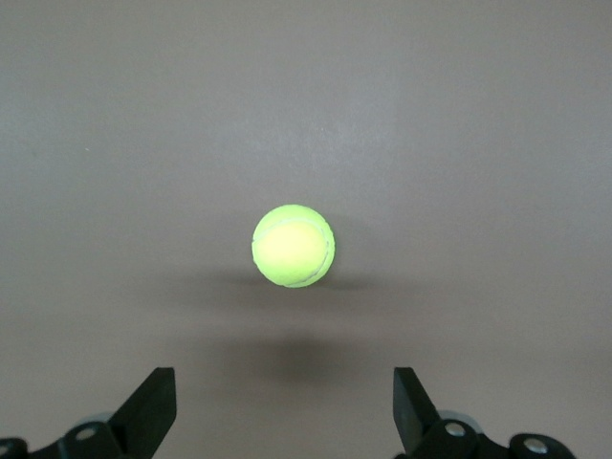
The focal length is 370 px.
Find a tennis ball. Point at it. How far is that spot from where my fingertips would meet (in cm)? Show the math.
Where the fingertips would meet: at (285, 373), depth ≈ 16.4 cm
Tennis ball: at (294, 246), depth ≈ 27.9 cm
Forward = object depth − fingertip depth = 27.9 − 16.4 = 11.5 cm
Right of the fingertips ≈ -0.1 cm
Down from the fingertips ≈ -5.3 cm
Distance = √(forward² + right² + down²) = √(11.5² + (-0.1)² + (-5.3)²) = 12.7 cm
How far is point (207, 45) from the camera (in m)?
0.320
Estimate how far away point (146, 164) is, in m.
0.327
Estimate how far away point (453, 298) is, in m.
0.334
